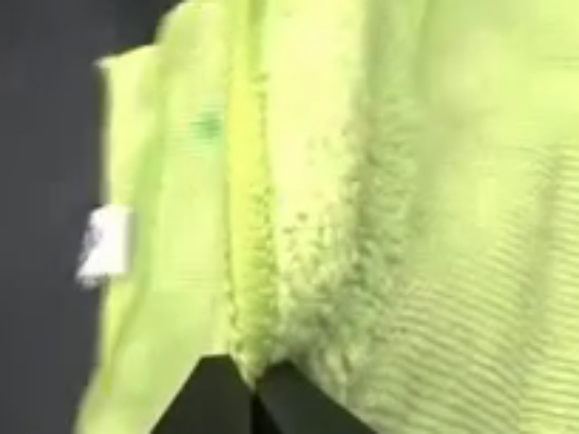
> Guess how far the surface at (245, 273) is from the lens. Report lengths in metres.
about 0.113 m
> camera-to-surface at (41, 407) minus camera-to-surface at (373, 49), in metres?
about 0.094 m
> Tell me how far into the scene the surface at (288, 378) sits, measured from the camera. Report lengths in metres.
about 0.100 m
